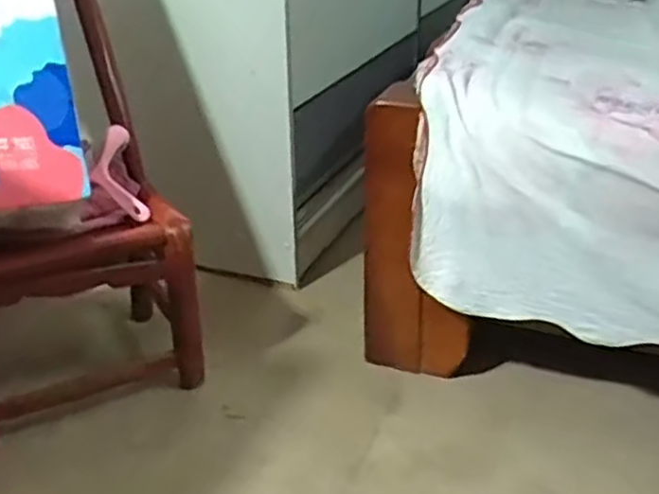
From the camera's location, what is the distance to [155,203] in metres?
1.126

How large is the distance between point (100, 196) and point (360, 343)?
49.6 cm

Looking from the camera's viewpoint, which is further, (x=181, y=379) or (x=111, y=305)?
(x=111, y=305)

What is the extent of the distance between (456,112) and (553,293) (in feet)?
0.987

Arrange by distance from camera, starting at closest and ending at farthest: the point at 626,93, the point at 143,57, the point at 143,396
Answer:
1. the point at 626,93
2. the point at 143,396
3. the point at 143,57

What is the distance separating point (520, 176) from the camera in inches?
39.17

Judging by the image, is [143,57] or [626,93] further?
[143,57]

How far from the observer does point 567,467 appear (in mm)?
1013

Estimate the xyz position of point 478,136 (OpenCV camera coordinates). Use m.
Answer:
(0.211, -0.156, 1.013)

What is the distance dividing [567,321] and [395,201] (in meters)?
0.311

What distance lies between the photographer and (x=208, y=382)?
1208 millimetres

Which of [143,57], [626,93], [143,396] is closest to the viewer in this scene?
[626,93]

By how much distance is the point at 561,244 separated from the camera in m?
1.015

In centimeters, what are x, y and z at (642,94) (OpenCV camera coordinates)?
(47.6, -23.3, 108.9)

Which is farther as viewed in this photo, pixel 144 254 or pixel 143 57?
pixel 143 57

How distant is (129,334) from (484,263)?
68.3cm

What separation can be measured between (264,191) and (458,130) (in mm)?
492

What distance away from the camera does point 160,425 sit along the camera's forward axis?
3.751 feet

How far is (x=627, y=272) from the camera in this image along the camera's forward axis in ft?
3.286

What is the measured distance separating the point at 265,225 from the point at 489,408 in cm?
57.7

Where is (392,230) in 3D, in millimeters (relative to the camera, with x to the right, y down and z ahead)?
(98, -26, 1119)

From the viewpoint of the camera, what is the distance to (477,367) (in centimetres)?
126.0

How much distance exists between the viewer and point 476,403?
1.125 metres
